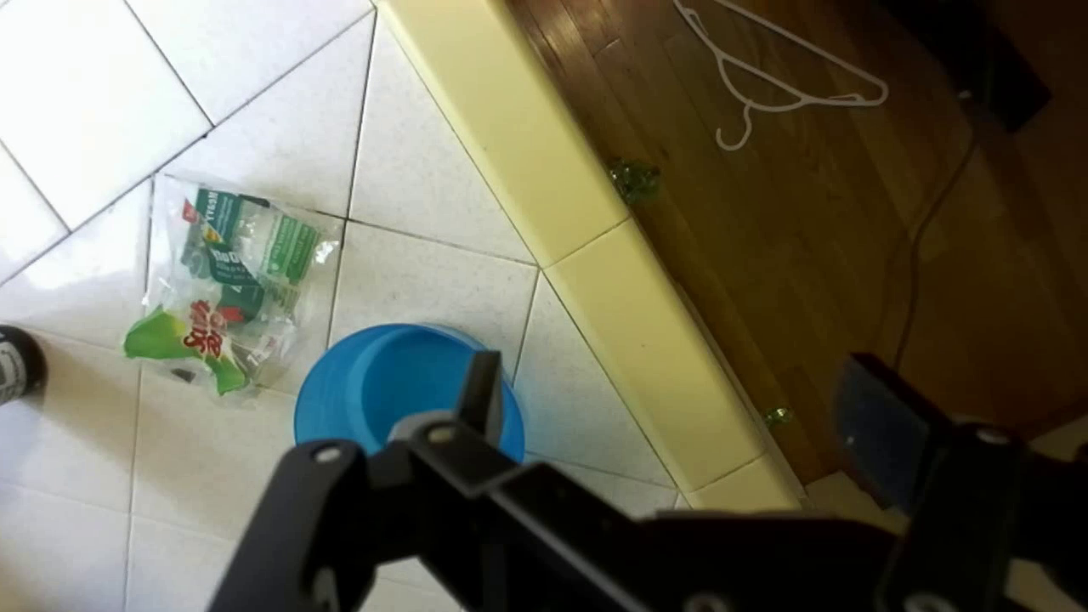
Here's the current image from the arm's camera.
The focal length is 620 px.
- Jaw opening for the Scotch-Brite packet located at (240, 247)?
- About 90 mm
